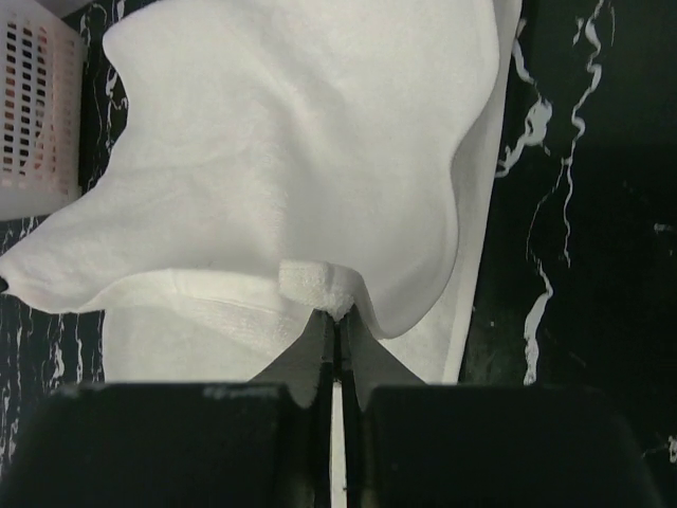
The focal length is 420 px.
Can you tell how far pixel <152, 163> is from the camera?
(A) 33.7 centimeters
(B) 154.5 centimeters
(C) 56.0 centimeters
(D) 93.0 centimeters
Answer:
(A) 33.7 centimeters
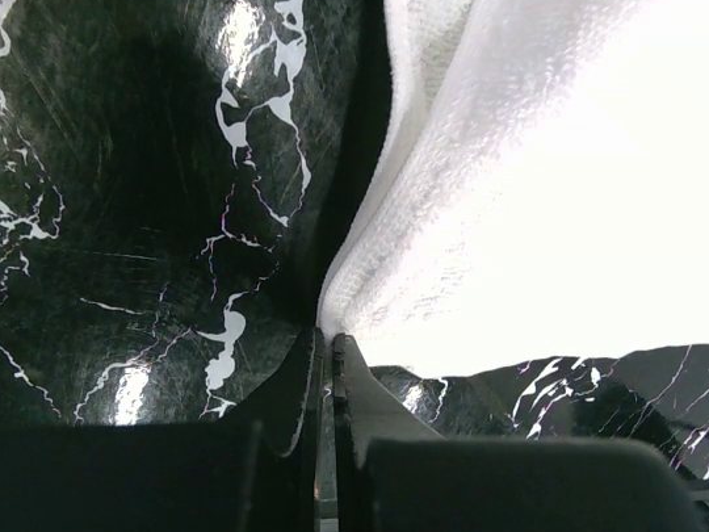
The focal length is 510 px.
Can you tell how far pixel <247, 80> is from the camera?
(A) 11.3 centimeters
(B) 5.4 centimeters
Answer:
(A) 11.3 centimeters
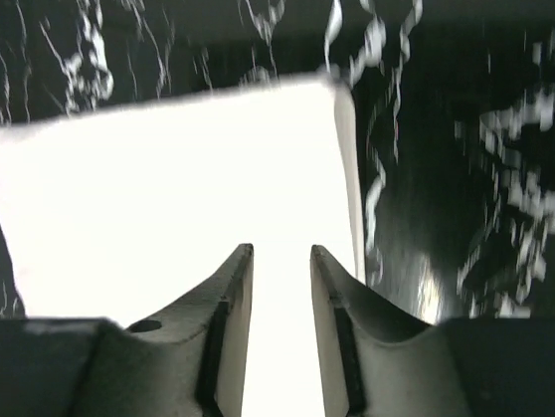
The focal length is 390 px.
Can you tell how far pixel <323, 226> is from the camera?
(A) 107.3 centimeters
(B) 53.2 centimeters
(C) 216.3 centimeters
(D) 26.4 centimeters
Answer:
(D) 26.4 centimeters
